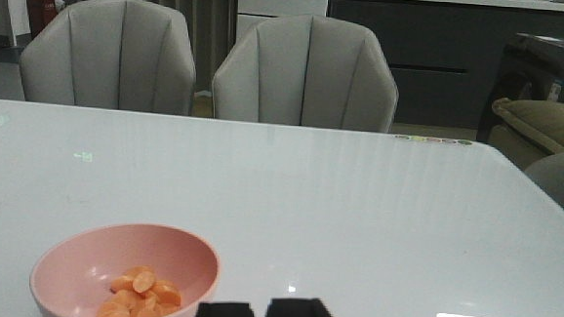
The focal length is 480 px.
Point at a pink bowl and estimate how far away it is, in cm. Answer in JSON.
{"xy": [72, 275], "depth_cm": 39.0}
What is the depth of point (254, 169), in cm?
71.0
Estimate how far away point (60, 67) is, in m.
1.346
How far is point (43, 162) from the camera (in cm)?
68.1
